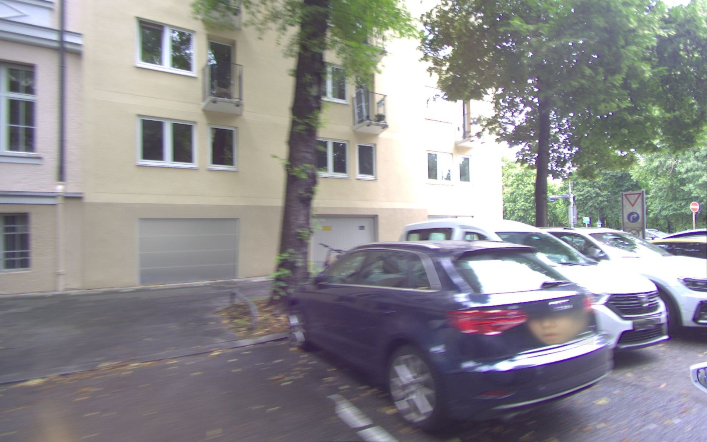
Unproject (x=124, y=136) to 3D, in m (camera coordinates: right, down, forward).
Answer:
(-6.69, -2.42, 10.46)

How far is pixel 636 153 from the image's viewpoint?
10824 mm

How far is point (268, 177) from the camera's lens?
12.5 metres

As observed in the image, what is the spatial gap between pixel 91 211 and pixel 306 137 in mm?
7207

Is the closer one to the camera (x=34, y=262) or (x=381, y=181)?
(x=34, y=262)

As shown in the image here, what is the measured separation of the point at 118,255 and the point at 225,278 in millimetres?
2983

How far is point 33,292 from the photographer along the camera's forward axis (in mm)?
8926

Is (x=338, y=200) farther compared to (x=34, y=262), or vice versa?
(x=338, y=200)

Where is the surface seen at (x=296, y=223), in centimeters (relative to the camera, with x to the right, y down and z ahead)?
(-112, 0, 686)

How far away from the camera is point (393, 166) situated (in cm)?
1519

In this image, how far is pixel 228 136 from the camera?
14898 millimetres

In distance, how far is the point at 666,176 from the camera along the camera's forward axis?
153ft

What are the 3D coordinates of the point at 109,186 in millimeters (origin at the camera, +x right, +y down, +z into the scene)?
(-6973, -1001, 10266)

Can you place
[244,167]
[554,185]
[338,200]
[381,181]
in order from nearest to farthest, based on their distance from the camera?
[244,167] → [338,200] → [381,181] → [554,185]

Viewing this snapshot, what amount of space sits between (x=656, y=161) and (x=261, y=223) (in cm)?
5449

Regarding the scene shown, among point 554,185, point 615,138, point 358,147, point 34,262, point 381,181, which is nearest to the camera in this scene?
point 34,262

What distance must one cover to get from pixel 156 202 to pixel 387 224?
27.5ft

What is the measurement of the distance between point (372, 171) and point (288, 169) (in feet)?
26.9

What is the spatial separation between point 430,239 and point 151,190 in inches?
396

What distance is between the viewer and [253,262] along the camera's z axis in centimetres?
1220

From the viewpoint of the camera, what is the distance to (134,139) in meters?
10.6

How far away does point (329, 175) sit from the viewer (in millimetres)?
13709

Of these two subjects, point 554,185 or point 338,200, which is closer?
point 338,200
